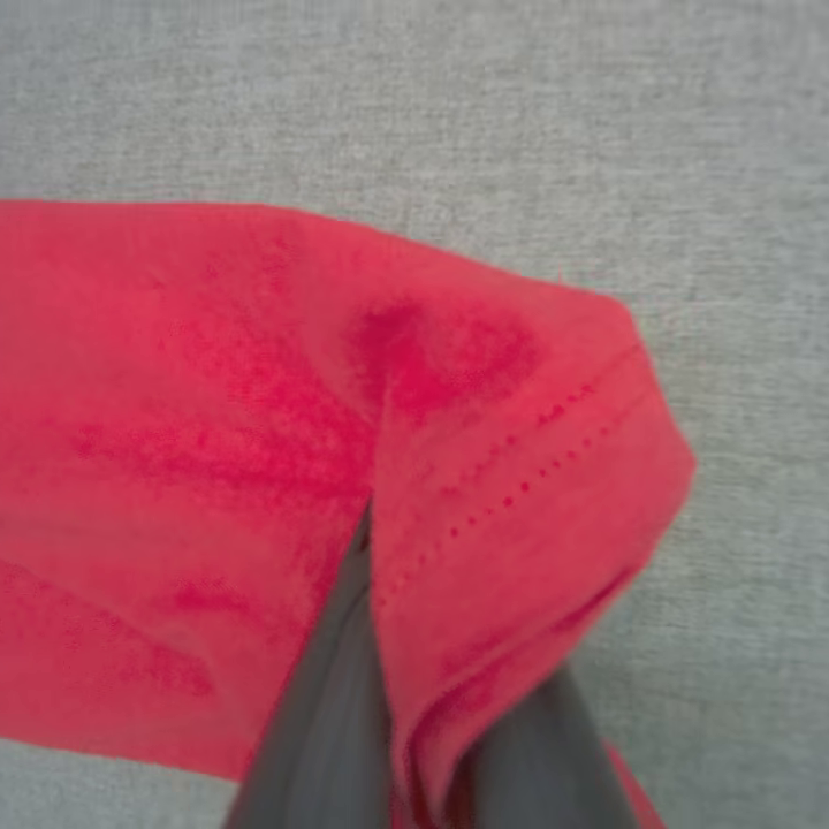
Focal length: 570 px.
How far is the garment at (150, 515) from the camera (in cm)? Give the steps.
Physical span ≈ 14.0 cm
Edges: (108, 753), (205, 205)
Span in the image = √((205 − 108)² + (753 − 205)²) = 557 px
Depth = focal length × physical span ÷ span in the image = 570 × 14.0 ÷ 557 = 14.3 cm
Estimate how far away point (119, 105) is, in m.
0.144
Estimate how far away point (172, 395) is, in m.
0.133
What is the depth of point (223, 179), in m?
0.136
